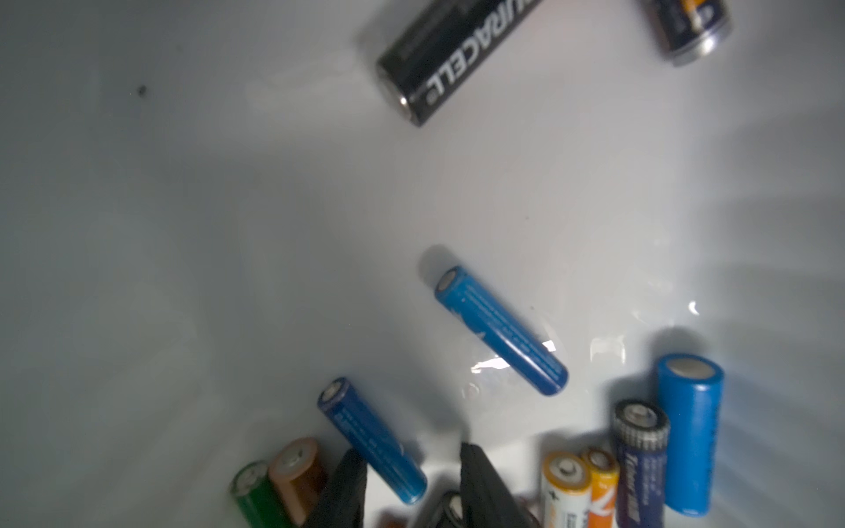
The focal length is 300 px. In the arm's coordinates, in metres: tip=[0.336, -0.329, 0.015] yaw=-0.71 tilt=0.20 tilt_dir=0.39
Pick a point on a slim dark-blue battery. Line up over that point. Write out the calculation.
Slim dark-blue battery: pixel (371, 439)
Spot straight below the gripper: (414, 445)
Offset right in the picture: about -0.013 m
Offset up in the picture: about 0.010 m
Picture right, in the arm's axes = (cos(yaw), sin(yaw)) = (cos(-0.71), sin(-0.71)) = (0.758, -0.652)
Picture up, in the arm's axes = (-sin(yaw), cos(yaw)) = (0.652, 0.758)
Move = offset right * picture right + offset up * picture up = -0.013 * (0.758, -0.652) + 0.010 * (0.652, 0.758) = (-0.003, 0.016) m
Goal = tip + move = (0.336, -0.329) + (-0.003, 0.016) = (0.333, -0.313) m
Distance to move = sqrt((-0.003)^2 + 0.016^2) = 0.016 m
Lined up already (within 0.02 m)? 0.016 < 0.02, so yes
